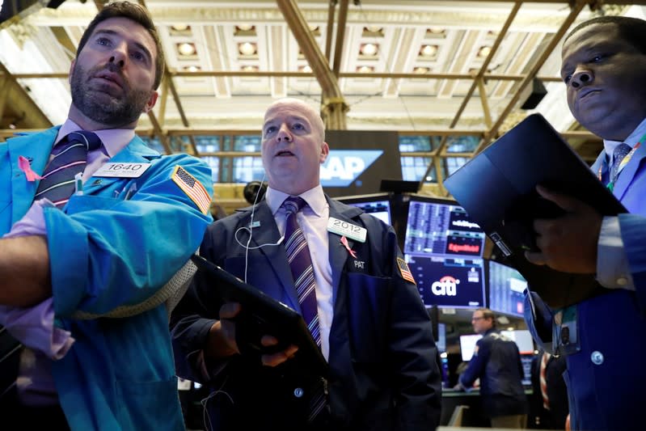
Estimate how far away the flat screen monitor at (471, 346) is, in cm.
620.3
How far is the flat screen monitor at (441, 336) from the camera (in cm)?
548.0
